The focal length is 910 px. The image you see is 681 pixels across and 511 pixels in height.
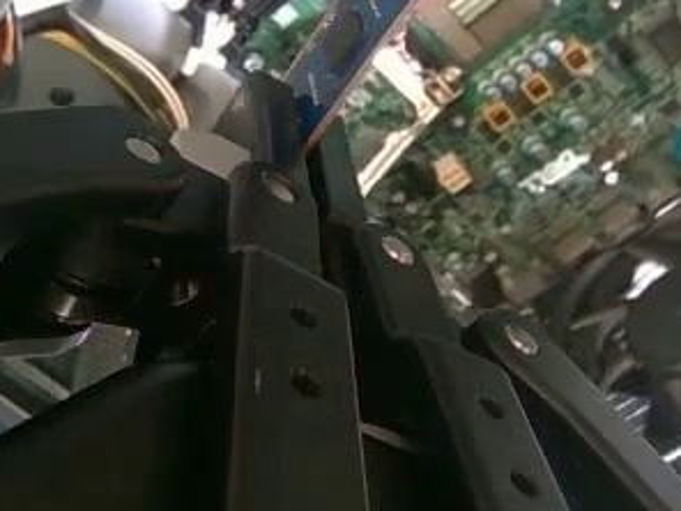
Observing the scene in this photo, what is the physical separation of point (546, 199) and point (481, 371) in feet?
1.037

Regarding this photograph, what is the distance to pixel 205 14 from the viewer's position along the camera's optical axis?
329 millimetres

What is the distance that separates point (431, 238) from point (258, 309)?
326mm

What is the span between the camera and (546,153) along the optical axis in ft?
1.254

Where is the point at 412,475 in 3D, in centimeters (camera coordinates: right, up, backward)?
(0.7, -2.1, -8.9)

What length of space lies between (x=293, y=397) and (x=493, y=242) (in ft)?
1.125

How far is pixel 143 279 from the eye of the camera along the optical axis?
110 millimetres

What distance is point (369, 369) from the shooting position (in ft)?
0.343

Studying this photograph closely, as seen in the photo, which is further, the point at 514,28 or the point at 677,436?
the point at 514,28

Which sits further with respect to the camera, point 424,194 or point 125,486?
point 424,194

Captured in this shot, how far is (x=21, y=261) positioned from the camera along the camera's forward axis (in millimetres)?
101

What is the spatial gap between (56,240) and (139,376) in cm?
2.5

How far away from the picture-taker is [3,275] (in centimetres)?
10.1

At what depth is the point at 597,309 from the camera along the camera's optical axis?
1.141ft

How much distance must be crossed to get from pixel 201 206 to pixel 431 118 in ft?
0.854

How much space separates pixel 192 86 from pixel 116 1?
47 mm

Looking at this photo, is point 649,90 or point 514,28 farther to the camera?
point 649,90

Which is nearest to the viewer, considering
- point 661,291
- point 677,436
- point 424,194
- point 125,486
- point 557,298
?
point 125,486

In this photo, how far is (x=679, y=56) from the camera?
1.211 feet

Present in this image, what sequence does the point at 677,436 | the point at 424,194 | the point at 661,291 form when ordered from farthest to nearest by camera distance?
the point at 424,194 → the point at 661,291 → the point at 677,436

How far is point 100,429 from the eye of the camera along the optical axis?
0.076 m

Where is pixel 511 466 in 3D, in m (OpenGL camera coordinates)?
(0.015, -0.019, -0.087)

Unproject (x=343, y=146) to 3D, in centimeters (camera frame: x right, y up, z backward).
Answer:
(0.0, 1.8, -14.6)
